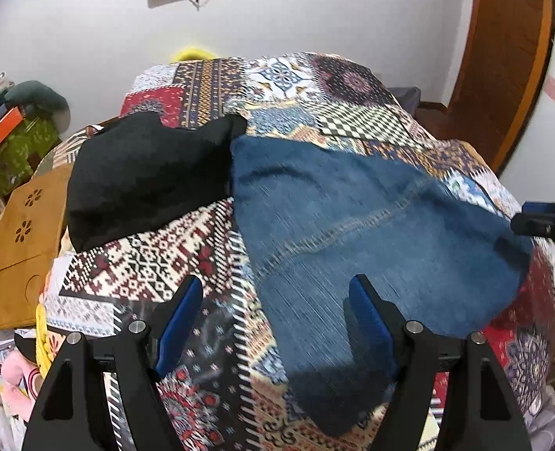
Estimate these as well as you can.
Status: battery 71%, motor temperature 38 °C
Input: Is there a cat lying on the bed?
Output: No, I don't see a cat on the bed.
Input: The black garment seen at (146, 175) is how far from the camera? Roughly is fine. Tell me briefly.
Output: It's about 0.23 meters away.
Input: Could you check if point (239, 390) is closer to the camera than 0.3 meters?
Output: Yes.
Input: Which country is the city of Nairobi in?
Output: Kenya
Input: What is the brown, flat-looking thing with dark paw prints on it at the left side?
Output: A cardboard box
Input: How far from the camera would you say point (260, 69) is? Roughly is fine. Tell me briefly.
Output: That's 0.53 meters.
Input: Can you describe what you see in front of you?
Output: I see a bed with a busy patterned cover, with a dark blue garment and a black piece of fabric lying on it and black grippers with blue pads reaching in.
Input: Of the patchwork bedspread seen at (158, 253) and point (99, 126), which has the smaller depth? Tell me briefly.
Output: The patchwork bedspread seen at (158, 253).
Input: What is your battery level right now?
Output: My battery is at 71%.
